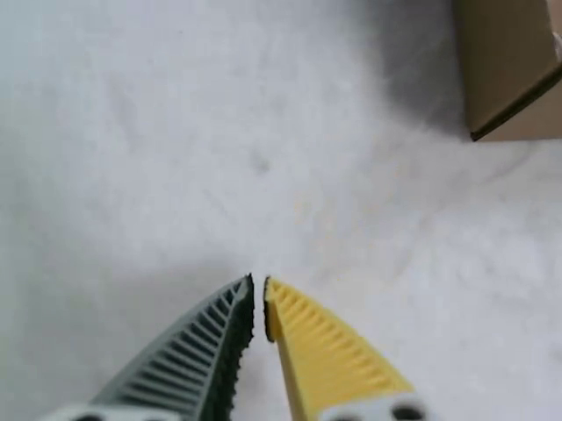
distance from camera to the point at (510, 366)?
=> 5.7 inches
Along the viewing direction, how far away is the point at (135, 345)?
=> 6.0 inches
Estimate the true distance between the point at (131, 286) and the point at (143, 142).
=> 2.3 inches
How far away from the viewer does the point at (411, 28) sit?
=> 6.7 inches
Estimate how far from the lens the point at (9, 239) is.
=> 6.3 inches
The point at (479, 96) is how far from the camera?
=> 6.1 inches
